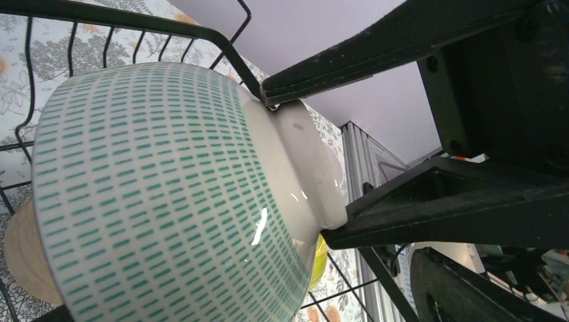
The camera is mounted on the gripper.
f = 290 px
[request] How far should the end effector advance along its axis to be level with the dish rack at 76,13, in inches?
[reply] The dish rack at 76,13 is 5.9 inches ahead.
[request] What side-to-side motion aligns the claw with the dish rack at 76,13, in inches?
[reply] Maybe 5.9 inches to the left.
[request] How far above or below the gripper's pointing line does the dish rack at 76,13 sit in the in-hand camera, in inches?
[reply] 3.1 inches up in the wrist view.
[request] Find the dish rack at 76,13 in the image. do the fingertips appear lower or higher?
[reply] In the image, the fingertips appear lower than the dish rack at 76,13.
